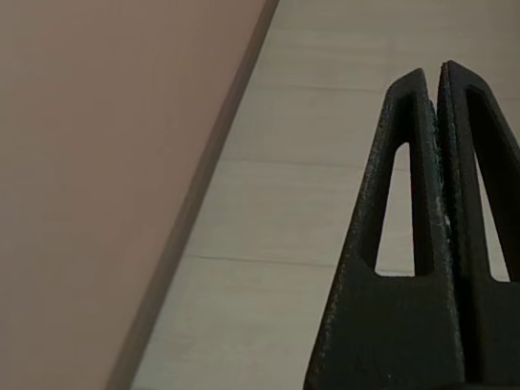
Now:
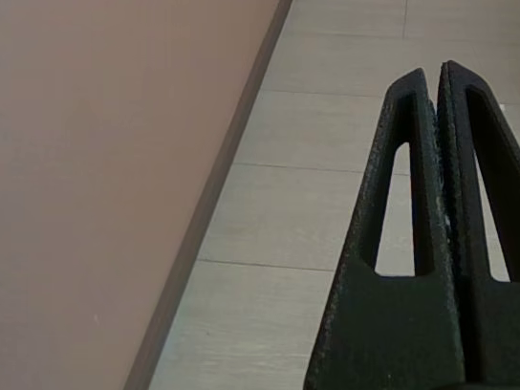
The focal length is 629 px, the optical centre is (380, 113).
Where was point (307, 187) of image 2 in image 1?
[268, 288]
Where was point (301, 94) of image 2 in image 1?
[267, 164]
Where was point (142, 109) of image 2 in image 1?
[43, 240]
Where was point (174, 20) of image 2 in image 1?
[93, 115]
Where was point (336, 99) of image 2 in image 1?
[307, 171]
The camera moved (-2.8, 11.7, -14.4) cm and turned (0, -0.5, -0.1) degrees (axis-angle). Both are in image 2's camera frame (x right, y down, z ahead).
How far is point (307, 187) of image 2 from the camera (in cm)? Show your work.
Same point in image 1: (268, 288)
Lens distortion: small
With the camera's turn undone = (268, 288) rotated by (0, 0.5, 0.1) degrees = (273, 288)
Parallax in y = 288 − 187 = 101 px
Pixels from centre = 288 − 113 = 175 px
Depth = (focal length × move down − pixels from centre × move ahead) ÷ parallax = (629 × 11.7 − 175 × (-14.4)) ÷ 101 = (7359.3 − (-2520)) ÷ 101 = 9879.3 ÷ 101 = 97.8 cm
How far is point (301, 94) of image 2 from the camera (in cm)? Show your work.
Same point in image 1: (267, 164)
Lens distortion: small
With the camera's turn undone = (267, 164) rotated by (0, 0.5, 0.1) degrees = (273, 164)
Parallax in y = 164 − 94 = 70 px
Pixels from centre = 164 − 113 = 51 px
Depth = (focal length × move down − pixels from centre × move ahead) ÷ parallax = (629 × 11.7 − 51 × (-14.4)) ÷ 70 = (7359.3 − (-734.4)) ÷ 70 = 8093.7 ÷ 70 = 115.6 cm
